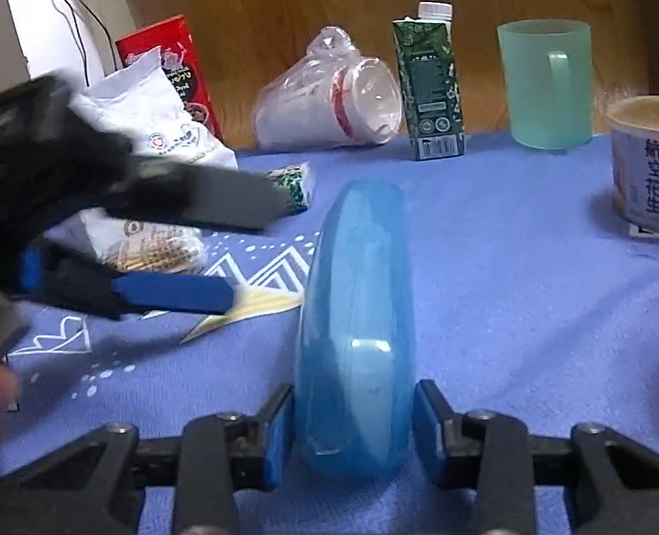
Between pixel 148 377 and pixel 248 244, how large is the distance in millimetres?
127

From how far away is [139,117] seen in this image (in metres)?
0.406

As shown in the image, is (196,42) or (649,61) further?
(196,42)

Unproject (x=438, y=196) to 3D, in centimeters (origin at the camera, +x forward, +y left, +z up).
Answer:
(31.9, -7.0, 4.6)

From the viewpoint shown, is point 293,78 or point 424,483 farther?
point 293,78

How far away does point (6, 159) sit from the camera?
0.291 feet

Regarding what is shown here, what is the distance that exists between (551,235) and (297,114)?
1.061 feet

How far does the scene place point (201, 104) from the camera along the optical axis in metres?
0.568

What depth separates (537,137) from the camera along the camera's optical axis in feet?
1.202

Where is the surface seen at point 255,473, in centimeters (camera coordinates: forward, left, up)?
(9.2, 1.5, -4.0)

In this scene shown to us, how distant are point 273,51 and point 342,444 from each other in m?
0.586

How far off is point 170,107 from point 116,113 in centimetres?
5.2

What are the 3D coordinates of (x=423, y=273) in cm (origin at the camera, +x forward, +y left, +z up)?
(23.6, -4.4, -0.3)

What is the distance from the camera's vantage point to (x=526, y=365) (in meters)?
0.164

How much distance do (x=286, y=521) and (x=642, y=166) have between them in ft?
0.705

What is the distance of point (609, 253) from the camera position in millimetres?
207

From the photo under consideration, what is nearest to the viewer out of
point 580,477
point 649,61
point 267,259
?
point 580,477

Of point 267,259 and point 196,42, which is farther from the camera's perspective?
point 196,42

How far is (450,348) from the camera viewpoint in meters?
0.185

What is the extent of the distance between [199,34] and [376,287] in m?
0.635

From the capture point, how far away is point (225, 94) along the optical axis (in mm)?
670

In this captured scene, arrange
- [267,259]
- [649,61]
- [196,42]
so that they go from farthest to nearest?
[196,42]
[649,61]
[267,259]

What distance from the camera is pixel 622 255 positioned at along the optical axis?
20.2cm
